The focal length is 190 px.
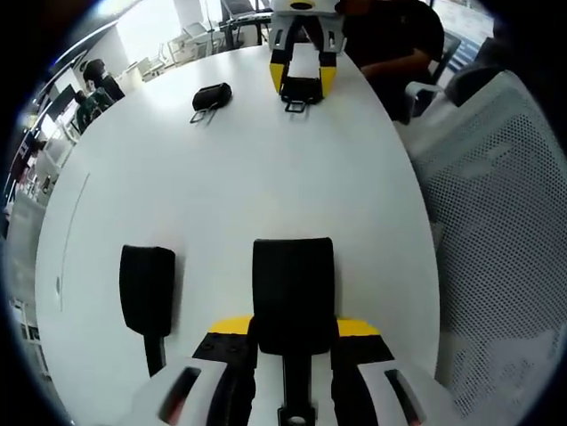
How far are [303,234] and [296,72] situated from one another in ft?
0.940

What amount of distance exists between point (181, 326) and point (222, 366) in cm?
9.7

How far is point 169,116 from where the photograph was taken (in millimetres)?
242

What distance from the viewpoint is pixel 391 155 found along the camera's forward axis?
0.170 metres

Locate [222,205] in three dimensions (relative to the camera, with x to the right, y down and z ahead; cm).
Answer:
(-5.4, -0.7, 15.8)

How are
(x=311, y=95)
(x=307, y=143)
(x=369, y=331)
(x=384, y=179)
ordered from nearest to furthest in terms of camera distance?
(x=369, y=331) → (x=384, y=179) → (x=307, y=143) → (x=311, y=95)

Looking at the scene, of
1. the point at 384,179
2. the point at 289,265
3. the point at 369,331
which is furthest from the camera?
the point at 384,179

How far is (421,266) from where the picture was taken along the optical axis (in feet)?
0.400

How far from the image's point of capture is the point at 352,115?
7.85 inches

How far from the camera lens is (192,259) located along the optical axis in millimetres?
140

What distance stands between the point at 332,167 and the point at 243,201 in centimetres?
8.6

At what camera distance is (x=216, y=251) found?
0.142m

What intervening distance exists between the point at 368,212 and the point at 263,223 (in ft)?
0.288

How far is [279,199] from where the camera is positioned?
156 millimetres

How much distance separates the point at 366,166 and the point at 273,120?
11.5cm

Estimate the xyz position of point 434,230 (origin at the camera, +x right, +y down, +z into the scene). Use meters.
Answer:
(0.155, 0.015, 0.147)

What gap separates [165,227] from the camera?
155mm

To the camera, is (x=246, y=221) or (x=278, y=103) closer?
(x=246, y=221)

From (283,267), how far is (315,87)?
0.721 feet

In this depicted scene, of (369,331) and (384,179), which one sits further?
(384,179)

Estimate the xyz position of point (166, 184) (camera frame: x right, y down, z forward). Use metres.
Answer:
(-0.127, -0.033, 0.176)

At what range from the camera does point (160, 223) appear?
0.517 ft

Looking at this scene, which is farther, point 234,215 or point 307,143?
point 307,143
